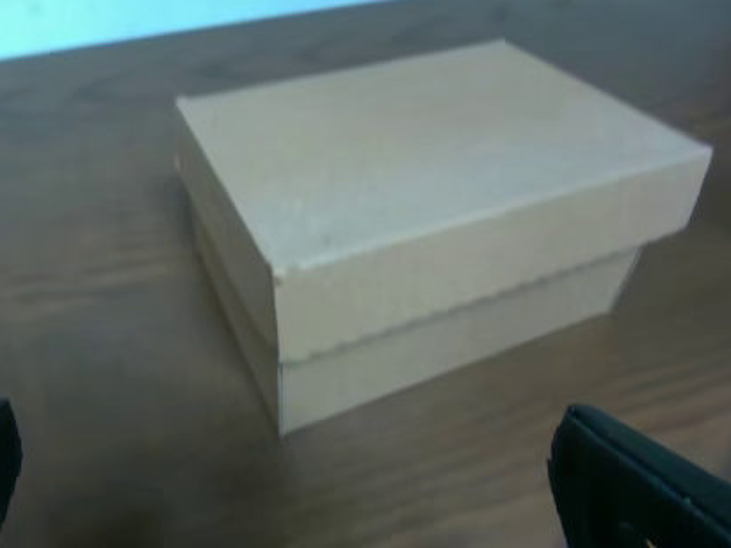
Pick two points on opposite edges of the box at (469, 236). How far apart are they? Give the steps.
True span ≈ 15.8 cm
Endpoints: (402, 59), (510, 344)
Span in the image = √((510 − 402)² + (344 − 59)²) = 305 px
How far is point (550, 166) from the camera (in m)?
0.23
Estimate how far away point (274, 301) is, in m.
0.20
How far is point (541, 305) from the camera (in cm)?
27.5
